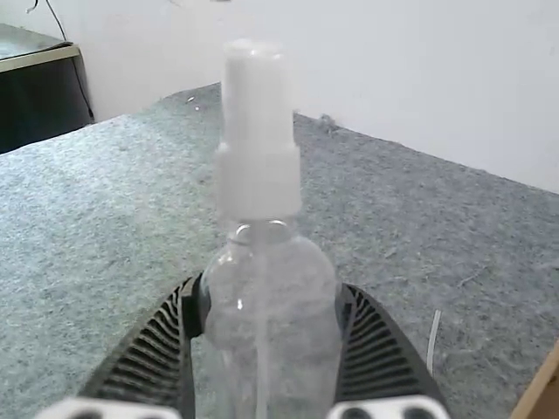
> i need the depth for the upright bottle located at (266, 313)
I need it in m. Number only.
0.112
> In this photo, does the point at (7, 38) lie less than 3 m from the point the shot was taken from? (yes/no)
yes
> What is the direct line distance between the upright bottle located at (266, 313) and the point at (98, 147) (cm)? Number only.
50.8
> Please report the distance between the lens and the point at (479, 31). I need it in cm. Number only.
38.9
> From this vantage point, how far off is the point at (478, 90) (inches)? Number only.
16.3
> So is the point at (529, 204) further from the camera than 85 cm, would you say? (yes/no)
no
